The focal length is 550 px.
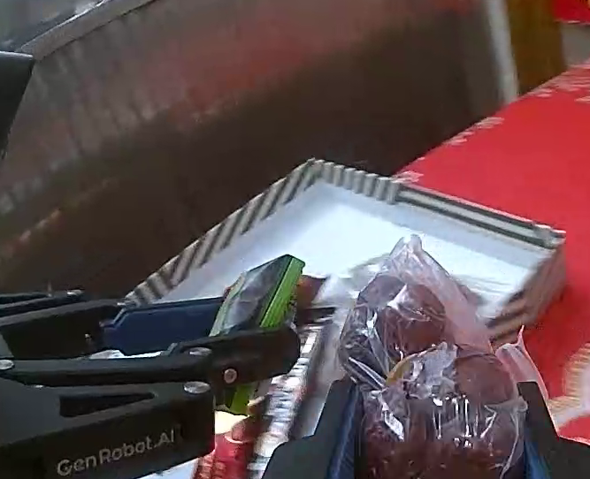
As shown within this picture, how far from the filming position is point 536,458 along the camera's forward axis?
8.1 cm

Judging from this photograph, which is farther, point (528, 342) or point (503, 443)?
point (528, 342)

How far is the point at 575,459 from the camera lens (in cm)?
7.8

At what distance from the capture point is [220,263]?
0.408 m

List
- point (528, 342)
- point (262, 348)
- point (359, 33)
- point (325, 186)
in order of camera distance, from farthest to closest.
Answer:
point (359, 33), point (325, 186), point (528, 342), point (262, 348)

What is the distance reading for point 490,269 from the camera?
0.311m

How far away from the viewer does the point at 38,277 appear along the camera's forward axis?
0.537 meters

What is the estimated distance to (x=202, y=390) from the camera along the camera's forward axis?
0.136 meters

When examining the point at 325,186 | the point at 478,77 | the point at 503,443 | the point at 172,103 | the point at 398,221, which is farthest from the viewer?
the point at 478,77

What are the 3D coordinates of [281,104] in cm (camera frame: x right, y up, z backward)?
(-1.9, 15.5, -62.0)

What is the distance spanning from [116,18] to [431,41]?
415 millimetres

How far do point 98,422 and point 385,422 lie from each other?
2.61 inches

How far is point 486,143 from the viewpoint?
0.438 m

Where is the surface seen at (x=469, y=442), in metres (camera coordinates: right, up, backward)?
(0.031, -0.037, -0.090)

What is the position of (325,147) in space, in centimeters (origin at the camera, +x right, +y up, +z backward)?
(3.6, 11.4, -66.8)

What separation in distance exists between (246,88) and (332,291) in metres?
0.329

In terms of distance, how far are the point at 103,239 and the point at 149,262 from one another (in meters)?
0.062

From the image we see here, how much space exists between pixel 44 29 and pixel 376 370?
19.12 inches

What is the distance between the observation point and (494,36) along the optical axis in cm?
72.0

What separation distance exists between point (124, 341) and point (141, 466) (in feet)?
0.297

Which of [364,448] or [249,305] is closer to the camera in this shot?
[364,448]

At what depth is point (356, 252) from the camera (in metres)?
0.373

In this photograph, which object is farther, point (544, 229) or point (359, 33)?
point (359, 33)
